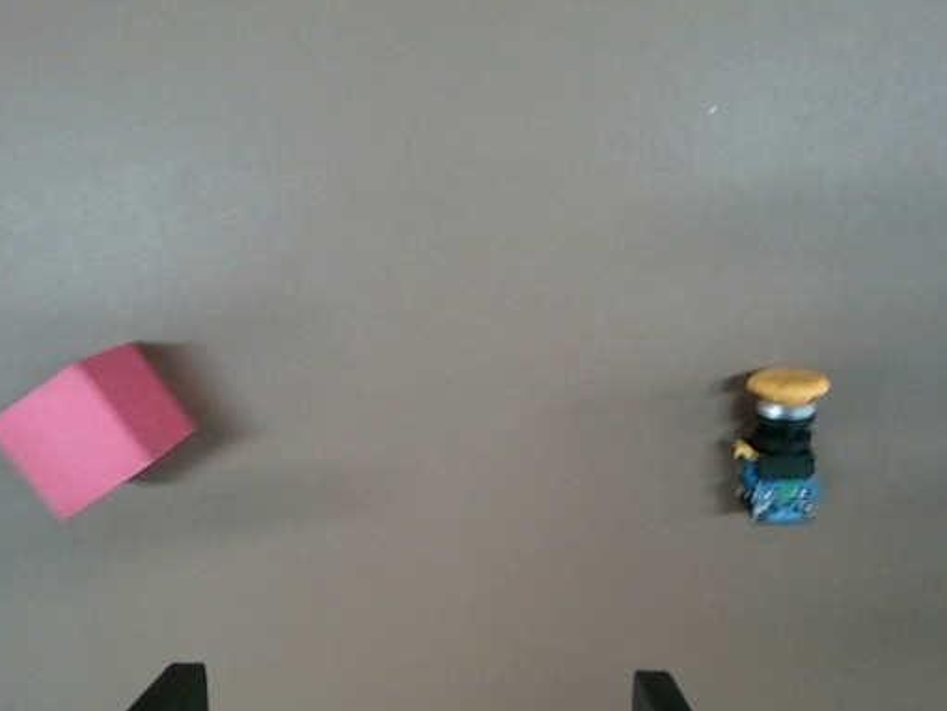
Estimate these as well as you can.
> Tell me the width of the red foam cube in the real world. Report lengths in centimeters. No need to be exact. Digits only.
6
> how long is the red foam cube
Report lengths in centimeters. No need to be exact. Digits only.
8
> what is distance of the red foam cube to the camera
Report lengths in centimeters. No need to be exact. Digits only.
34
